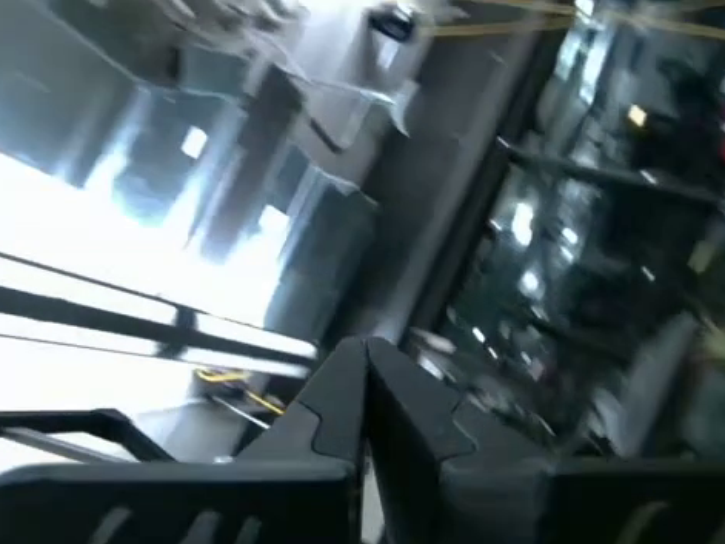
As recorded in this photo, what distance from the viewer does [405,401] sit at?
76mm

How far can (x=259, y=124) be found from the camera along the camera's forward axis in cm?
249.7

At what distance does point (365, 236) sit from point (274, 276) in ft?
3.151

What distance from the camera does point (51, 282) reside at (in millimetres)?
1200

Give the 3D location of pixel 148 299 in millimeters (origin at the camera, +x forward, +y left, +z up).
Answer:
(1511, 667, -86)

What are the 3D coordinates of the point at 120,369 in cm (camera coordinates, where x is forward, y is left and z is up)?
(239.9, 120.5, -48.4)

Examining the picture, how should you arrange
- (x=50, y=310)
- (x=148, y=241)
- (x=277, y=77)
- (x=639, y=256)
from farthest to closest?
(x=639, y=256) > (x=277, y=77) > (x=148, y=241) > (x=50, y=310)

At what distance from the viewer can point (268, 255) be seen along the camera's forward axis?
2.871m

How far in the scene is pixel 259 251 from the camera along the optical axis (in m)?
2.791

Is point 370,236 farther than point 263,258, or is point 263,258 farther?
point 370,236

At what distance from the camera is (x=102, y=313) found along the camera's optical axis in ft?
4.404

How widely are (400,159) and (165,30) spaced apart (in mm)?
2183

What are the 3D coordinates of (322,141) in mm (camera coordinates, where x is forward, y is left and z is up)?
(3049, 249, 796)

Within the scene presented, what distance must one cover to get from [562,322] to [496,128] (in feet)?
4.765

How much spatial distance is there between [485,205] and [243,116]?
2.040 m

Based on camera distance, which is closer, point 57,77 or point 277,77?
point 57,77

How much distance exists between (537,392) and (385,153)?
1.997 meters

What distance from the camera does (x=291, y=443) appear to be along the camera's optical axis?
62 mm

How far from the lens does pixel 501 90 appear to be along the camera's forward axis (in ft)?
12.260

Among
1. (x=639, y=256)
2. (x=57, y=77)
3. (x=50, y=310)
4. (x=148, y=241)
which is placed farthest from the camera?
(x=639, y=256)

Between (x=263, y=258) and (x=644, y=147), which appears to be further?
(x=644, y=147)

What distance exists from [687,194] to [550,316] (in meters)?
1.163

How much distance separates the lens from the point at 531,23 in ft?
12.422
